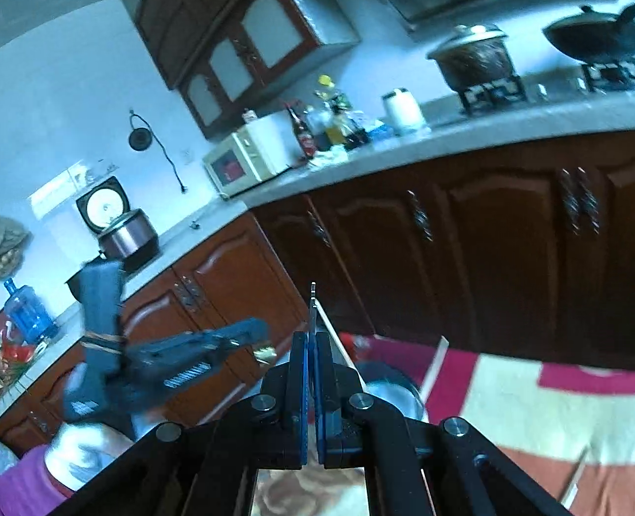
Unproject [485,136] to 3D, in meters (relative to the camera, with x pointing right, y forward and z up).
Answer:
(0.341, 0.513, 0.245)

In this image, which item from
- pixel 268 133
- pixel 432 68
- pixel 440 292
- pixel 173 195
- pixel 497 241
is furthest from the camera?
pixel 173 195

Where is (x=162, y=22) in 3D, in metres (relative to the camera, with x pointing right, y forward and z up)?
(-0.871, 1.187, 1.379)

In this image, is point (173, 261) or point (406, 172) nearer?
point (406, 172)

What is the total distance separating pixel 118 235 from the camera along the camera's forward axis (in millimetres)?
1006

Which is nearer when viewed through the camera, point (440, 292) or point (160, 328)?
point (440, 292)

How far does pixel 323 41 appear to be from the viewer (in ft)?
2.936

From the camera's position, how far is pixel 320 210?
1014 mm

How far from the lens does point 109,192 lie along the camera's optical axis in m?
1.227

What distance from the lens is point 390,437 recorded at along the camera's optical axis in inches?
2.51

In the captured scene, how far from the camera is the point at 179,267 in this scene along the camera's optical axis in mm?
1102

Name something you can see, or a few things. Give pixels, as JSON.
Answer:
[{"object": "patterned cloth", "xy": [545, 412]}]

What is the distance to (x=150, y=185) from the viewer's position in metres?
1.489

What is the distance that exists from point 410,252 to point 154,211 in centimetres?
136.4

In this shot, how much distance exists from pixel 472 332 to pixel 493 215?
429mm

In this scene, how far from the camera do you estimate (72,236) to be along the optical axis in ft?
3.917

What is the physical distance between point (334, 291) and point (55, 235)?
4.732ft

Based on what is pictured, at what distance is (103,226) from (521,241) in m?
1.642
